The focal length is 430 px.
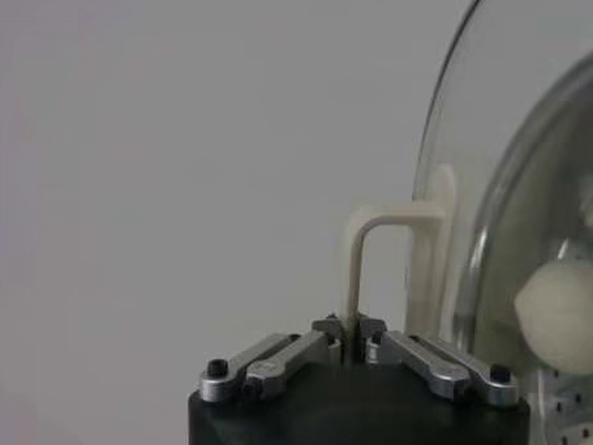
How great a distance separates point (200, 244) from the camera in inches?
19.76

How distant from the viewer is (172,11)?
465mm

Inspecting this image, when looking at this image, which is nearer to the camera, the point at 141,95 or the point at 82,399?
the point at 141,95

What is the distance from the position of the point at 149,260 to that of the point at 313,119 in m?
0.247

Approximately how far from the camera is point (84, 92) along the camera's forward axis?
481 mm

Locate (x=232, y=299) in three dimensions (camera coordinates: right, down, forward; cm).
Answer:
(-7.4, 9.0, 51.2)

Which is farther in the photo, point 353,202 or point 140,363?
point 140,363

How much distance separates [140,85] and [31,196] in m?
0.176

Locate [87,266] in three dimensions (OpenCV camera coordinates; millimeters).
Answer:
(-239, 51, 513)

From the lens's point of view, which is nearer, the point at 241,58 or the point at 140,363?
the point at 241,58

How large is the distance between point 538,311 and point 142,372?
45.3cm

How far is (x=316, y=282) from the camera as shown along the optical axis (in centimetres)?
50.3

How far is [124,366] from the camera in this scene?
1.743 feet

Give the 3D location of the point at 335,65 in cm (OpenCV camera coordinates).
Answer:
(4.3, -17.1, 46.4)

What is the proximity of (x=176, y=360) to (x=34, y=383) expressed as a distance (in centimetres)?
17.1

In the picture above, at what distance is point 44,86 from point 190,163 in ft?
0.577

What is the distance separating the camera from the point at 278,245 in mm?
497

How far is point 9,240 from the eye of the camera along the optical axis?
1.677ft

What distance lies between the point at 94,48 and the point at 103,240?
21.0cm

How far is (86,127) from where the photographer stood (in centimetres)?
48.6

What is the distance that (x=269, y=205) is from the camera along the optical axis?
0.490 m
